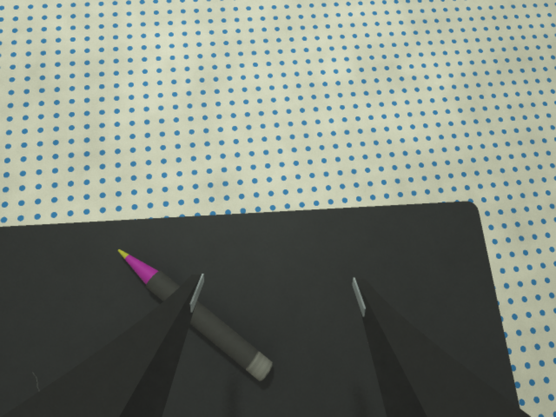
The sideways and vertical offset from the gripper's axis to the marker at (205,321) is 4.9 cm left and 6.3 cm down.
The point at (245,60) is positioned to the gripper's left.
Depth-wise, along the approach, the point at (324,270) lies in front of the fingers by 8.1 cm.
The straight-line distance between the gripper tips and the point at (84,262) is 16.0 cm.
